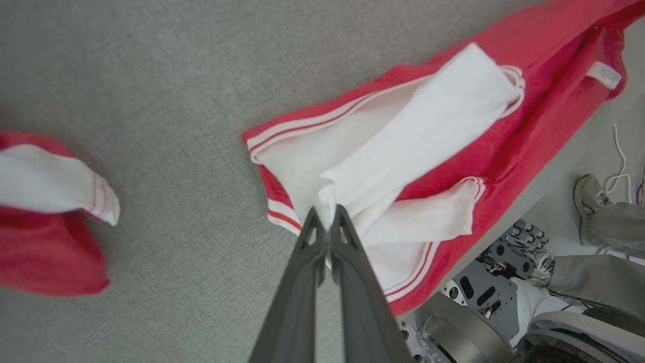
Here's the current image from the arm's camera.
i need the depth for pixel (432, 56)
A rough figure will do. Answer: The estimated depth of pixel (432, 56) from the camera is 8 inches.
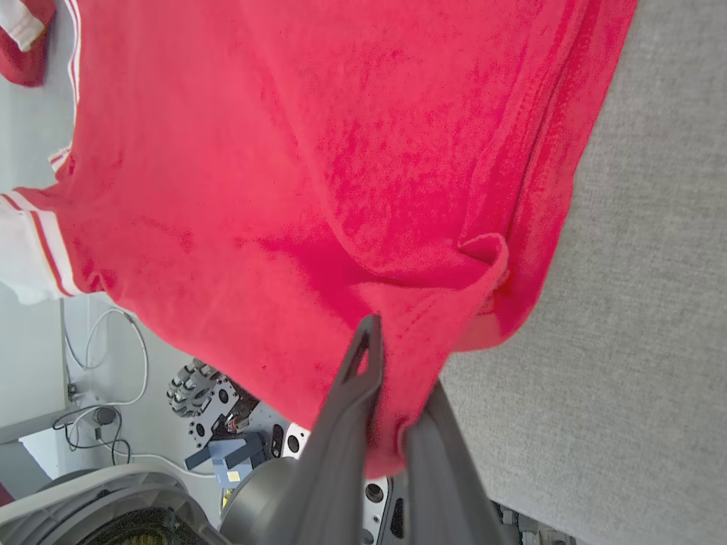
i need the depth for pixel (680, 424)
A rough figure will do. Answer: The estimated depth of pixel (680, 424) from the camera is 5 inches.
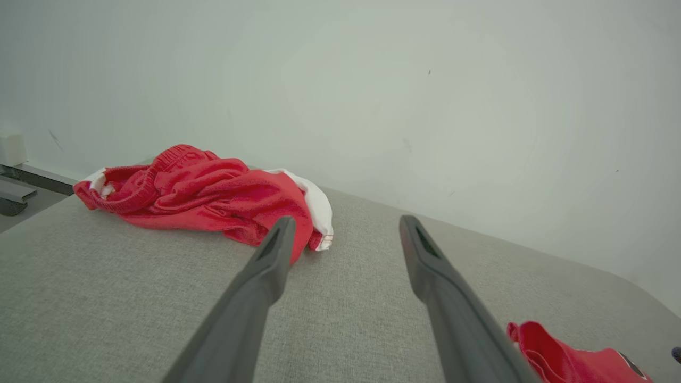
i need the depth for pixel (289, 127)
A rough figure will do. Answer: The estimated depth of pixel (289, 127) from the camera is 24 inches.
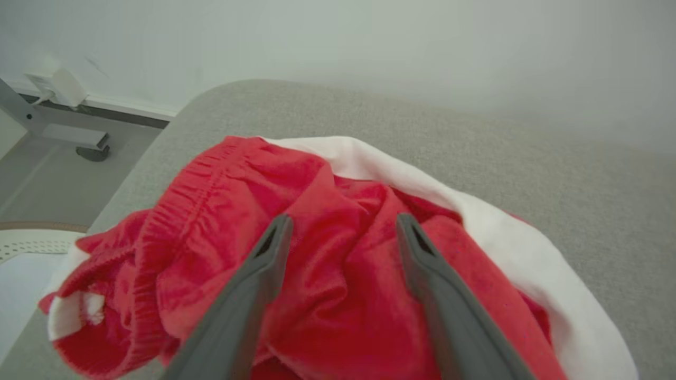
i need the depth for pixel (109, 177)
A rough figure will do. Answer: The estimated depth of pixel (109, 177) from the camera is 23 inches.
